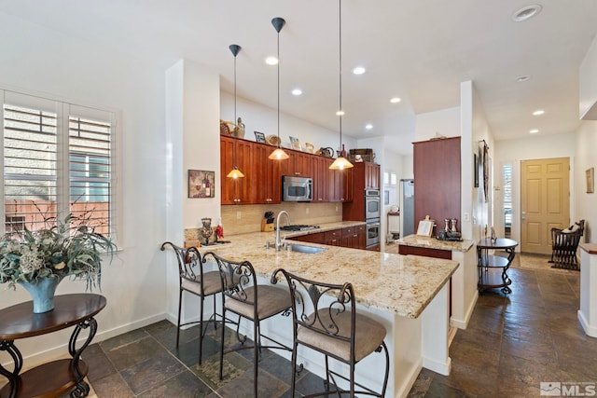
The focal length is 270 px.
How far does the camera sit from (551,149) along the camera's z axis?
6496 mm

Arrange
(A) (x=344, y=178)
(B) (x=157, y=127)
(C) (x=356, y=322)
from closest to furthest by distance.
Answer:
(C) (x=356, y=322)
(B) (x=157, y=127)
(A) (x=344, y=178)

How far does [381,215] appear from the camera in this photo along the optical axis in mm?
6969

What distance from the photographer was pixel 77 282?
2.66 meters

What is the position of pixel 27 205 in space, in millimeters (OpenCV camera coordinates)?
(-2391, 58, 2381)

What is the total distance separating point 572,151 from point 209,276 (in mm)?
8249

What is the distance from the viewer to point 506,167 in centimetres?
704

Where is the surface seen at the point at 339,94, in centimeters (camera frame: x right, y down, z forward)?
(61, -158, 407)

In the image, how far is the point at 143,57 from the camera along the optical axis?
3037mm

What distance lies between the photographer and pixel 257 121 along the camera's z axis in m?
4.56

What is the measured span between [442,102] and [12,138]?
5.11 metres

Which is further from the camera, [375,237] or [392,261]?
[375,237]

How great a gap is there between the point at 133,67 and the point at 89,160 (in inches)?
45.6

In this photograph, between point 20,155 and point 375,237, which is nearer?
point 20,155

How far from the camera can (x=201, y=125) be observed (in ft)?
10.4

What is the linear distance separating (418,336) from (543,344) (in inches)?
59.6

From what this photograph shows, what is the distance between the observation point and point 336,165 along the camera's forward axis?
2895 mm

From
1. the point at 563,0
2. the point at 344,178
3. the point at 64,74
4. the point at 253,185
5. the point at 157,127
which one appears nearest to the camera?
the point at 563,0

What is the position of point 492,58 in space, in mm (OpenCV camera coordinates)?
(2120, -1535, 2941)

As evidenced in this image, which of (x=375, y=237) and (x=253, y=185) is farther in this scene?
(x=375, y=237)

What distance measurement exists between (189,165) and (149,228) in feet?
2.87

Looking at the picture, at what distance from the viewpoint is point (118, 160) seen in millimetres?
2902

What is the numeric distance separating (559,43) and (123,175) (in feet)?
15.3
